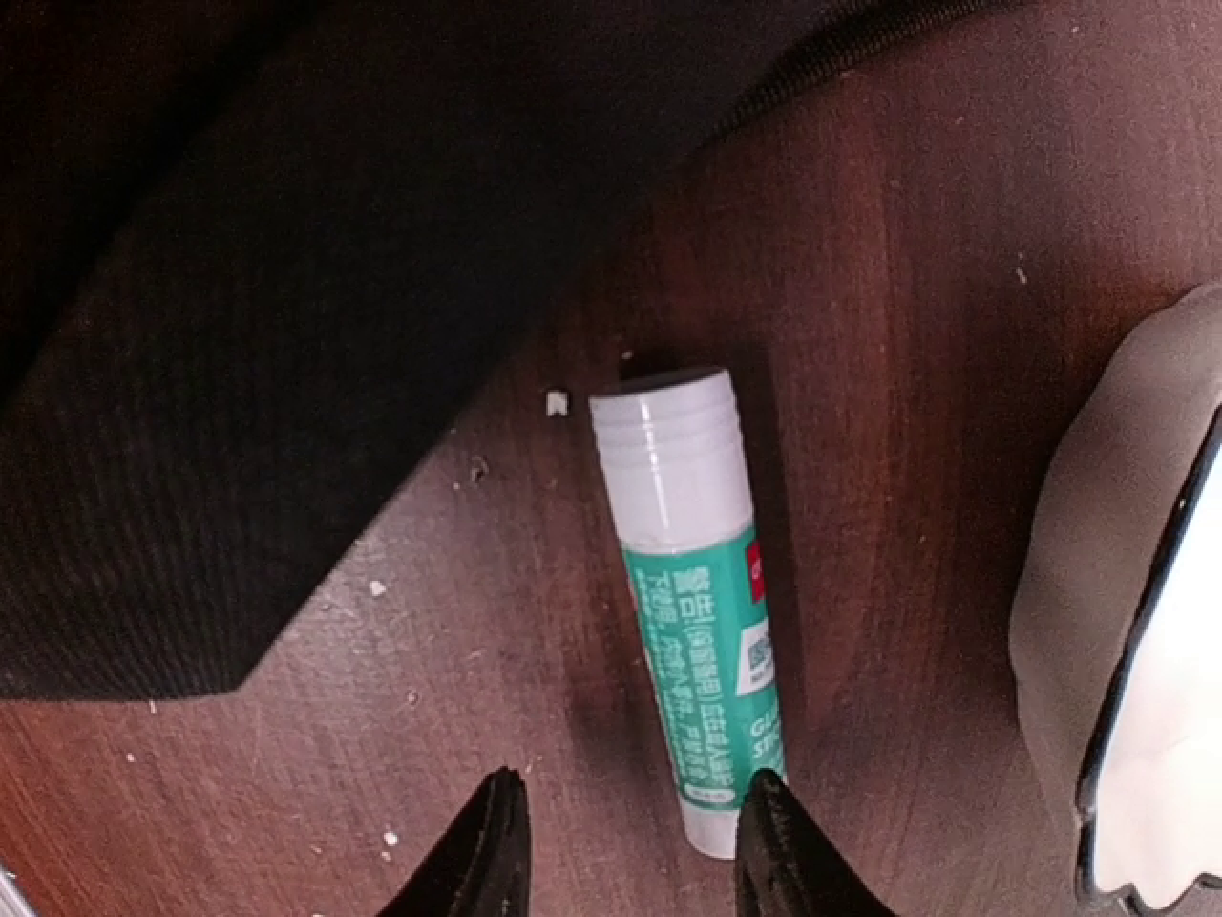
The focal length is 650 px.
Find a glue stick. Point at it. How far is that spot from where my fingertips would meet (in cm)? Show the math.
Where the fingertips would meet: at (631, 801), depth ≈ 9.2 cm
Glue stick: at (692, 612), depth ≈ 8.7 cm
Forward = object depth - fingertip depth = 8.7 - 9.2 = -0.5 cm
Right of the fingertips ≈ 0.8 cm
Down from the fingertips ≈ -3.3 cm
Distance = √(forward² + right² + down²) = √((-0.5)² + 0.8² + (-3.3)²) = 3.4 cm
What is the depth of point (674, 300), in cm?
9.6
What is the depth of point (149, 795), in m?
0.116
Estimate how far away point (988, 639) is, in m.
0.110
